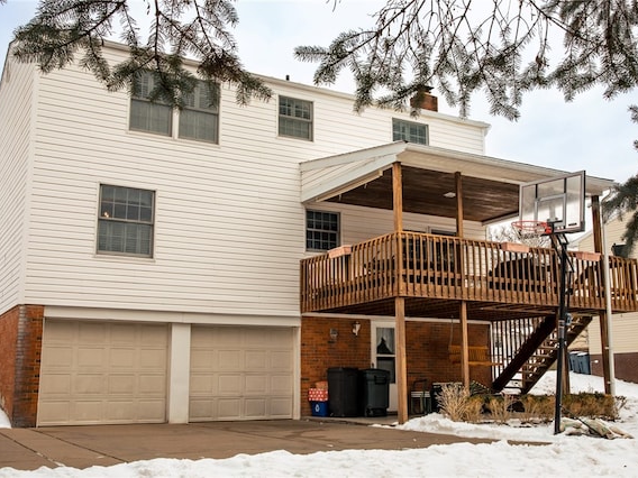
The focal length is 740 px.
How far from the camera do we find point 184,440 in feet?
36.4

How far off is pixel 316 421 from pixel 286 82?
26.1 ft

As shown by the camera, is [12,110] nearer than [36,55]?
No

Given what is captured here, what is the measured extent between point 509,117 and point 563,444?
3945 millimetres

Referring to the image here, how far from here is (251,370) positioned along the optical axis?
54.7 feet

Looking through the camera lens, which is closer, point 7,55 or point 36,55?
point 36,55

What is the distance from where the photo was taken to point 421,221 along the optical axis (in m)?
18.9

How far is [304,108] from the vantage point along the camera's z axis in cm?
1824

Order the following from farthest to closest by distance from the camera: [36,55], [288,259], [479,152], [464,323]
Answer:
[479,152]
[288,259]
[464,323]
[36,55]

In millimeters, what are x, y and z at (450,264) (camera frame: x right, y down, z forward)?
(2600, 498, 14595)

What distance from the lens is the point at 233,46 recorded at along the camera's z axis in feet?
21.2

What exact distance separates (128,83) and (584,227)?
7601 millimetres

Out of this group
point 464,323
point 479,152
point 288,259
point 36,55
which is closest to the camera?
point 36,55

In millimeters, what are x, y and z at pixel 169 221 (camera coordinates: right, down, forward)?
(-3187, -370, 15847)

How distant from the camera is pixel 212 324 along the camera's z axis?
16.3 metres

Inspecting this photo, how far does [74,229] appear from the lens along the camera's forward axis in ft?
48.7

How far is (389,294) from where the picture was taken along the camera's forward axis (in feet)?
45.6

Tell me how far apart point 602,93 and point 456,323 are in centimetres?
1189

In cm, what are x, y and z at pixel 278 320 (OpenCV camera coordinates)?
(-92, 183, 1675)

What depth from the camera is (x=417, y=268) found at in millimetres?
14387

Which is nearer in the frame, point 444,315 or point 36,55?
point 36,55

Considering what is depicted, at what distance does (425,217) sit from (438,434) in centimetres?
807

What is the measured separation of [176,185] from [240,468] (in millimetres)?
9665
